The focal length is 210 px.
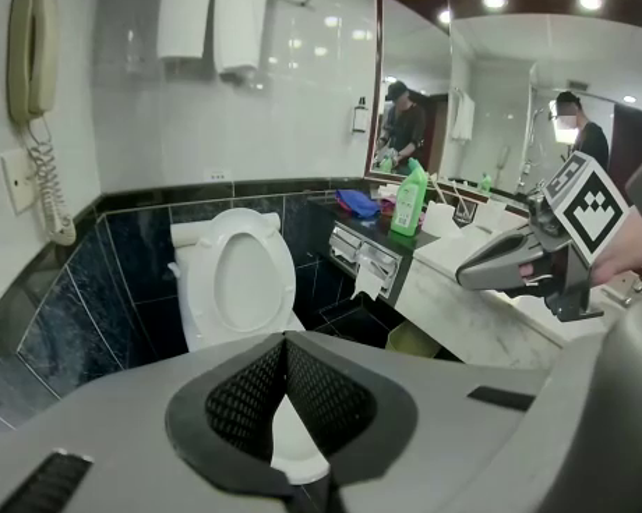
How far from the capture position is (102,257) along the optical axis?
0.43m

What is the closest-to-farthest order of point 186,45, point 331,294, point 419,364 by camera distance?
point 419,364 → point 186,45 → point 331,294

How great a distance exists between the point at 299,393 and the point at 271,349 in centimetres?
2.8

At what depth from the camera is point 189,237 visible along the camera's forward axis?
0.63m

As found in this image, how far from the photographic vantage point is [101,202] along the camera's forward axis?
1.393ft

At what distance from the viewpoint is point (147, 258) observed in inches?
24.61

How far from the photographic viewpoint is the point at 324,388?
0.277ft

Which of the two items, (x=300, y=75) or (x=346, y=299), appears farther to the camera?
(x=346, y=299)

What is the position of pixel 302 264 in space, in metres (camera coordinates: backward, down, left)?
(-1.147, 0.043, 0.101)

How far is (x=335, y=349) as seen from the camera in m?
0.09

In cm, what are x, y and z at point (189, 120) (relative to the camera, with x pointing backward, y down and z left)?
(-50.1, -43.2, 41.1)

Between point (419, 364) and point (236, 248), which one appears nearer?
point (419, 364)

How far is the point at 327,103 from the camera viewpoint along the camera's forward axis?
76.8 cm

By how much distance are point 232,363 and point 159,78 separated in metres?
0.78

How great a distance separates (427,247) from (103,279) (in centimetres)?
98.2

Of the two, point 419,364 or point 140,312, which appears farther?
point 140,312

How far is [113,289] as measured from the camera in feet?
1.60

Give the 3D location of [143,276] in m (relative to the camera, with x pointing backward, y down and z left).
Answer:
(-0.644, 0.100, 0.678)

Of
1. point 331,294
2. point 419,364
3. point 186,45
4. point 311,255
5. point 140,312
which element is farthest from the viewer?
point 331,294

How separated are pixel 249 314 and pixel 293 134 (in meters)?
0.71

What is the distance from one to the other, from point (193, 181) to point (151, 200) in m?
0.16

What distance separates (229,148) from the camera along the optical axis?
0.63 metres

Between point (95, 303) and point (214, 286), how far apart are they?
328mm
